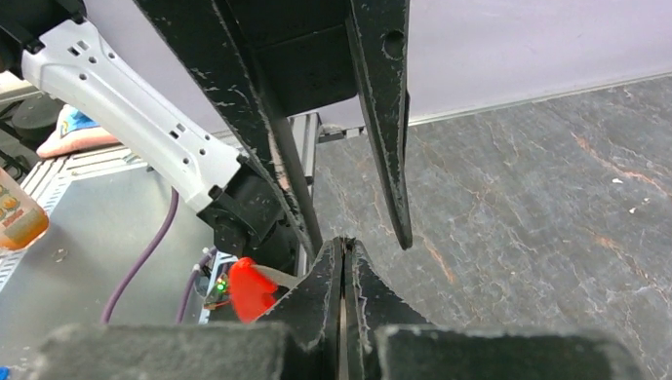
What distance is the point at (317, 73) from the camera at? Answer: 178 mm.
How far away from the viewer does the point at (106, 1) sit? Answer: 617 mm.
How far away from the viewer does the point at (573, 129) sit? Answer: 565 mm.
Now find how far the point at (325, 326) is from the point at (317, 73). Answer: 128 mm.
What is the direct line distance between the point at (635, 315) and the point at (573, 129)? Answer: 277 mm.
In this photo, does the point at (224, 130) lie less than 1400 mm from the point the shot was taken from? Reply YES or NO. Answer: YES.
